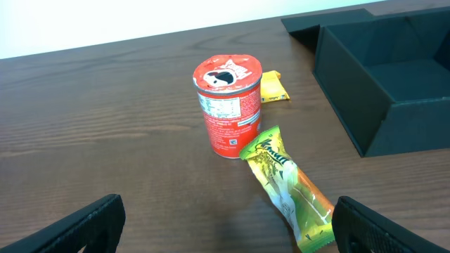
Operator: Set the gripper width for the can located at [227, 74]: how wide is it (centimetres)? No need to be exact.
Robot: 6 centimetres
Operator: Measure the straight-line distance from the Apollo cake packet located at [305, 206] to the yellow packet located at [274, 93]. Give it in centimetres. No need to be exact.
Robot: 18 centimetres
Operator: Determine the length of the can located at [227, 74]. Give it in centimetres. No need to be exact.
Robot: 12 centimetres
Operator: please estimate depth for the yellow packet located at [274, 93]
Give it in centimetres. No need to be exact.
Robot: 34 centimetres
